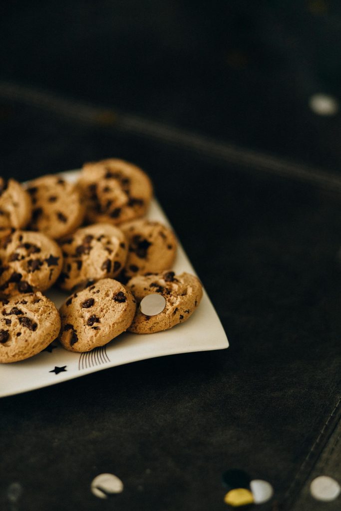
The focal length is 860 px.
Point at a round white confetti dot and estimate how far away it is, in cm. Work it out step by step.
Position in the image: (106, 485)
Edges: (91, 487), (123, 483)
Apparent size = √((123 − 91)² + (487 − 483)²) = 32 px
Actual size ≈ 1.9 cm
Distance from the camera = focal length × actual size / apparent size = 860 × 1.9 / 32 = 51.1 cm
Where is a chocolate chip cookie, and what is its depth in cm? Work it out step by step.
Position in the image: (96, 315)
Edges: (60, 342), (129, 291)
Apparent size = √((129 − 60)² + (342 − 291)²) = 86 px
Actual size ≈ 5.6 cm
Distance from the camera = focal length × actual size / apparent size = 860 × 5.6 / 86 = 56.0 cm
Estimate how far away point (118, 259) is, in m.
0.60
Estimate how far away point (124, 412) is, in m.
0.56
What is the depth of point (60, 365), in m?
0.55
